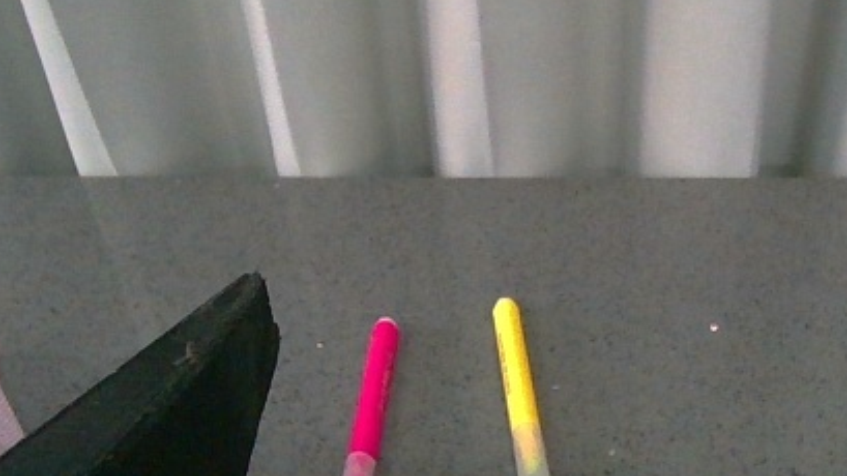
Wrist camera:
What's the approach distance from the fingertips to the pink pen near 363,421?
21.8 centimetres
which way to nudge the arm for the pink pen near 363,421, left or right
left
